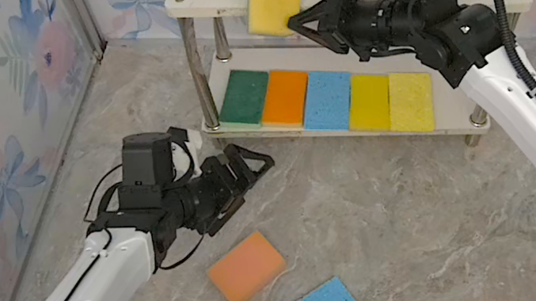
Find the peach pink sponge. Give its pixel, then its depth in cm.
(245, 271), 90.9 cm
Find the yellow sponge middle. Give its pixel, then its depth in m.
(410, 93), 1.047 m
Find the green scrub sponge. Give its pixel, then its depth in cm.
(246, 91), 104.1 cm
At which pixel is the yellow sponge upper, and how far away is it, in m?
(369, 95), 1.040 m
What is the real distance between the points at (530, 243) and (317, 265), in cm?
34.6
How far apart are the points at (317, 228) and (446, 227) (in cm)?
21.1
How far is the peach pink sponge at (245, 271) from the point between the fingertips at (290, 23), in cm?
39.4
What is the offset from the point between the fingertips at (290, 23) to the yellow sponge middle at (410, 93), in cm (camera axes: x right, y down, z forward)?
18.7, 8.7, 26.5
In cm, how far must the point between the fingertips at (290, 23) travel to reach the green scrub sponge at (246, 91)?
29.1
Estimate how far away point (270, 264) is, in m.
0.915
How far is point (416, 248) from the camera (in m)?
0.948
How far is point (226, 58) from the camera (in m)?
1.114
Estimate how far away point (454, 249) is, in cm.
94.7
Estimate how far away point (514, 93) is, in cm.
59.2
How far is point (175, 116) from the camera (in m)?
1.114
